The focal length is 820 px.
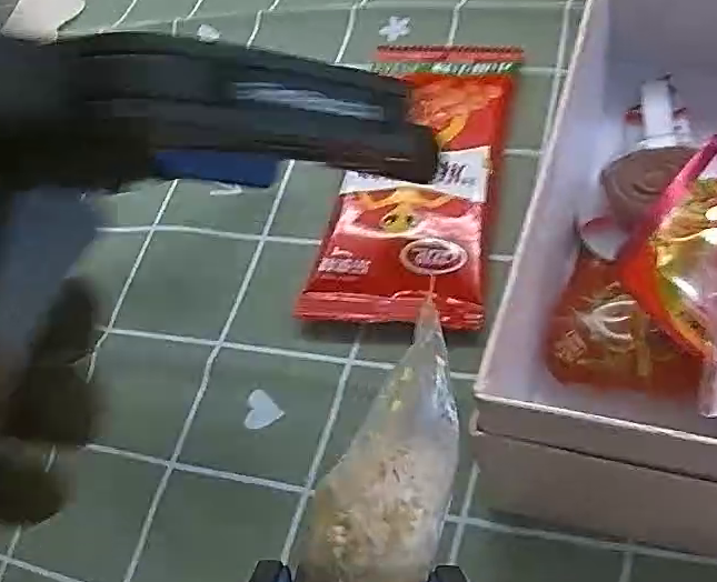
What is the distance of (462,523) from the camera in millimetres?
231

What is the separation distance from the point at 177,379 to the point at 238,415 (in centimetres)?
3.1

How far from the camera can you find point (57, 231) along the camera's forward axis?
0.621 ft

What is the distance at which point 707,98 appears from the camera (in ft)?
0.964

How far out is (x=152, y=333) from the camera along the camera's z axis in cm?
30.2

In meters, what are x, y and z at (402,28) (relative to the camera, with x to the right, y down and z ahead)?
(0.020, -0.122, 0.370)

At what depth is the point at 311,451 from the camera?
25.8 cm

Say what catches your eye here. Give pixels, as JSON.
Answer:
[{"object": "clear grain pouch", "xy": [371, 525]}]

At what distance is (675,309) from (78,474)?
0.203 meters

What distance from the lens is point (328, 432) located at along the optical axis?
10.26 inches

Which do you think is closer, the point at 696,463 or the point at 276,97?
the point at 696,463

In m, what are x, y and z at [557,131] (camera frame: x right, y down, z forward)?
(0.055, -0.045, 0.223)

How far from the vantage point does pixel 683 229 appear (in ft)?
0.745

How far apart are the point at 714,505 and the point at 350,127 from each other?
0.425 ft

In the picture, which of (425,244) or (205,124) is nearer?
(205,124)

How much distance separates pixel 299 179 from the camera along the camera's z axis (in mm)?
329

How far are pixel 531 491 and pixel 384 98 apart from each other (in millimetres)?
110

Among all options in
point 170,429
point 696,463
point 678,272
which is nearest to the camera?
point 696,463
